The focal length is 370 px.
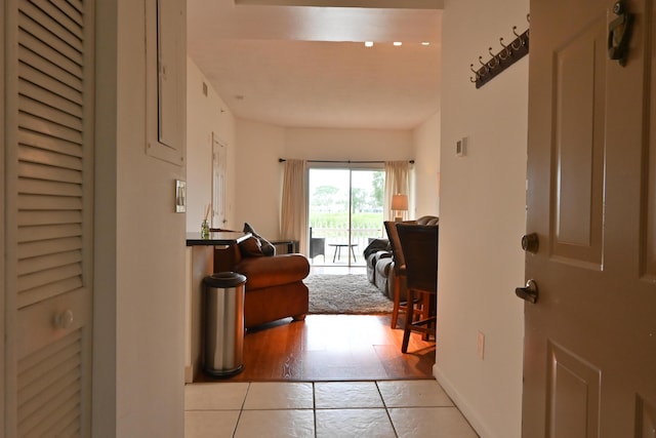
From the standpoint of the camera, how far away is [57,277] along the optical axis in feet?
2.64

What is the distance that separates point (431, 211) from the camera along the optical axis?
648 cm

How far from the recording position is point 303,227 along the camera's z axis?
750cm

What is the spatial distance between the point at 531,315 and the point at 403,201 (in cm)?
597

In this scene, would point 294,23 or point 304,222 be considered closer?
point 294,23

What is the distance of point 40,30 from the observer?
73 cm

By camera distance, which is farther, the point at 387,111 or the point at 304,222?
the point at 304,222

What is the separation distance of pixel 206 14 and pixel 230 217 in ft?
14.7

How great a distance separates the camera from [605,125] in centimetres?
82

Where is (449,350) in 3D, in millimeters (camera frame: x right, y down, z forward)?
(770, 832, 2373)

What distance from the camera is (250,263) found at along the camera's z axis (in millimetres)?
3398

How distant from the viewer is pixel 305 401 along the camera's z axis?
2.25 meters

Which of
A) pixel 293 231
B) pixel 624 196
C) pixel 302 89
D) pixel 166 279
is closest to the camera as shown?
pixel 624 196

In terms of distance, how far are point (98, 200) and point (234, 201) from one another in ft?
20.6

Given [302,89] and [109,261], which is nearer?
[109,261]

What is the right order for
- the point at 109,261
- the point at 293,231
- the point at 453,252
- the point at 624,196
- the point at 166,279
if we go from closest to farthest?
the point at 624,196 → the point at 109,261 → the point at 166,279 → the point at 453,252 → the point at 293,231

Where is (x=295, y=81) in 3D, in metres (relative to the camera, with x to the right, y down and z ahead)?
(-0.42, -1.79, 4.88)

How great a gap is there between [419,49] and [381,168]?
3910mm

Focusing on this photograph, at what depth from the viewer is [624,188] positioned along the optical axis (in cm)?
76

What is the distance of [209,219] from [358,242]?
11.8 ft

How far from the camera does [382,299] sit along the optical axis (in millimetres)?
4758

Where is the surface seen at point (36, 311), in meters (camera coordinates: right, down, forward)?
(-0.57, 0.18, 0.73)

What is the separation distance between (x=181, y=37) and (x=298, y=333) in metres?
2.67
